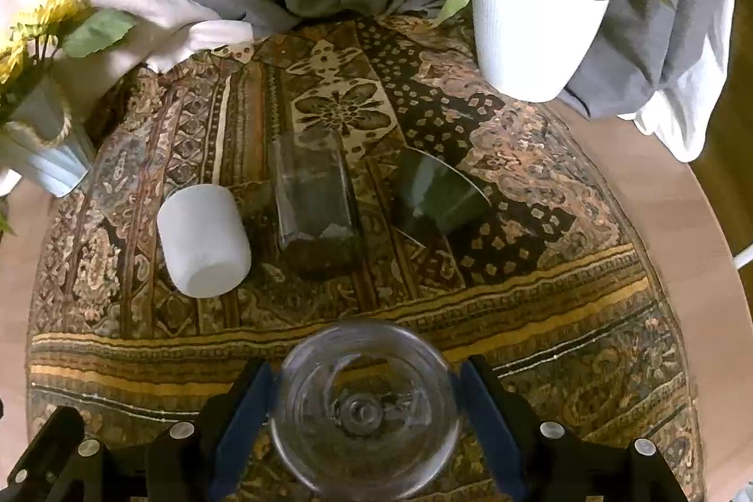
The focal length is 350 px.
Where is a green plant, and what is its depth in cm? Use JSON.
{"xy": [534, 39], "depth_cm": 23.9}
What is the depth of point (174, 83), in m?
0.403
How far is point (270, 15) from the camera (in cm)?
33.7
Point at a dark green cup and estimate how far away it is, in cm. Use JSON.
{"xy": [439, 196], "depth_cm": 21.7}
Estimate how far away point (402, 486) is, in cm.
8.9
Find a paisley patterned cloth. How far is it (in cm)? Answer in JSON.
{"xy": [557, 336], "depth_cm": 22.1}
